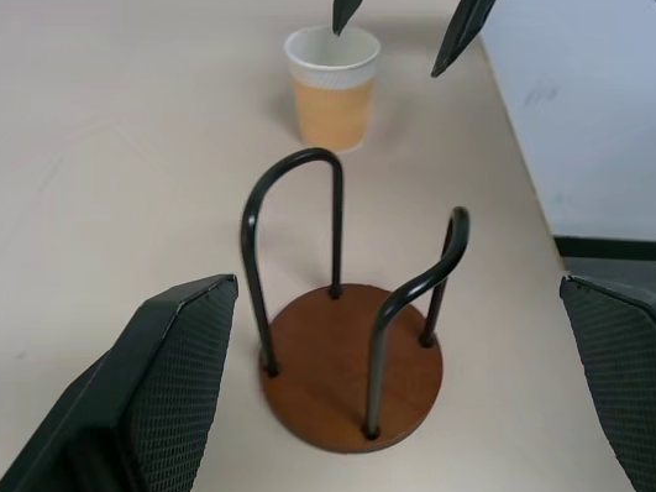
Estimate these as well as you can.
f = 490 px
Between the point at [476, 77] and the cup at pixel [331, 77], which is at greater depth?
Answer: the point at [476, 77]
What's the camera depth reading for the point at [655, 491]?
Answer: 7.0 centimetres
Depth comparison between the point at [29, 226] and the point at [407, 456]: which is farther?
Answer: the point at [29, 226]
